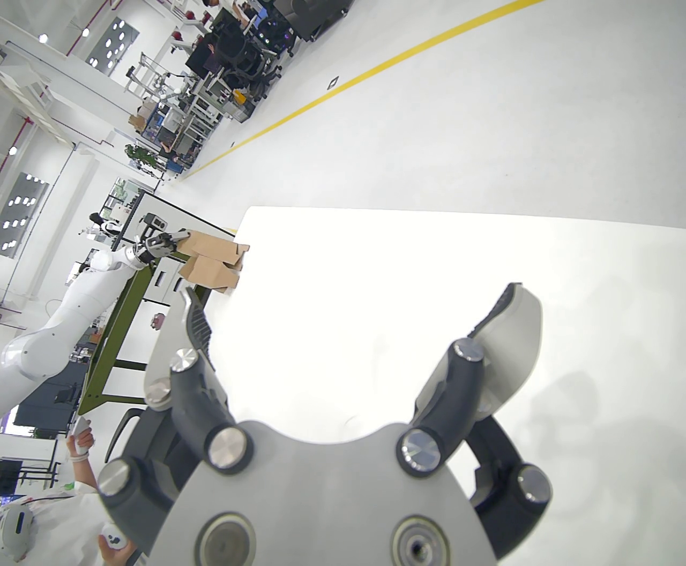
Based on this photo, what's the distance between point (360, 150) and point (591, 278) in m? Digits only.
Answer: 1.634
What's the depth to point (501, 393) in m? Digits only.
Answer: 0.073
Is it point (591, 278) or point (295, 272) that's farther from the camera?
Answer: point (295, 272)
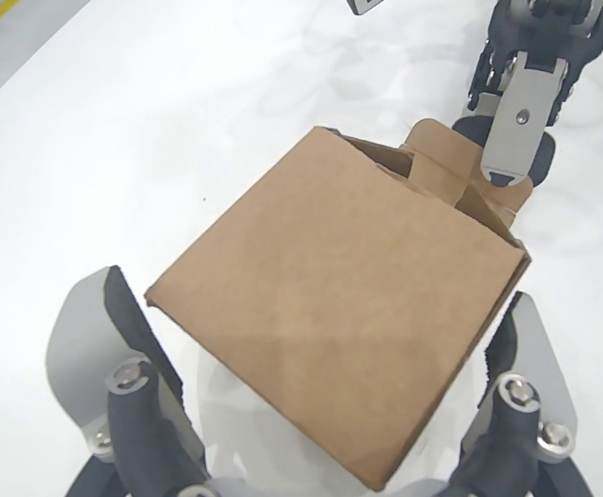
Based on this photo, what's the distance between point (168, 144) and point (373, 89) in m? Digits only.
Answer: 0.142
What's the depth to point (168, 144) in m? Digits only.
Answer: 0.235
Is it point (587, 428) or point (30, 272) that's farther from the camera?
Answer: point (30, 272)
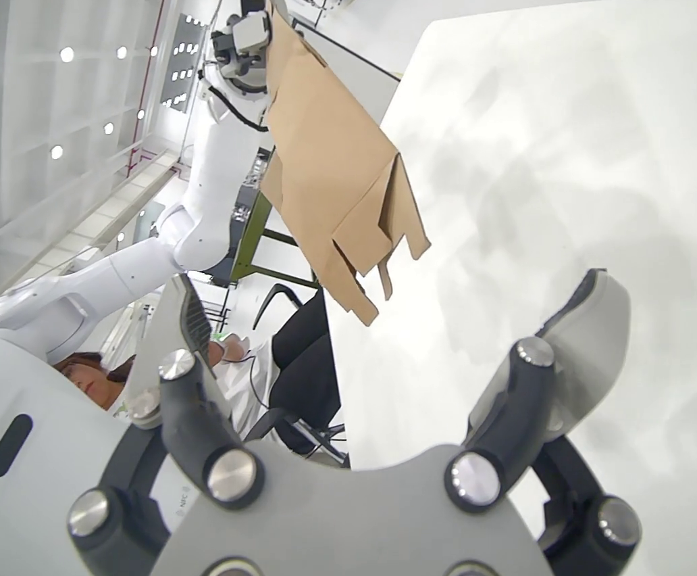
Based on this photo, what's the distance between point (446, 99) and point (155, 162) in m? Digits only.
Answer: 7.558
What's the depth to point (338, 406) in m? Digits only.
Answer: 0.916
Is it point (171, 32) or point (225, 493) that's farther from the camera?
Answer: point (171, 32)
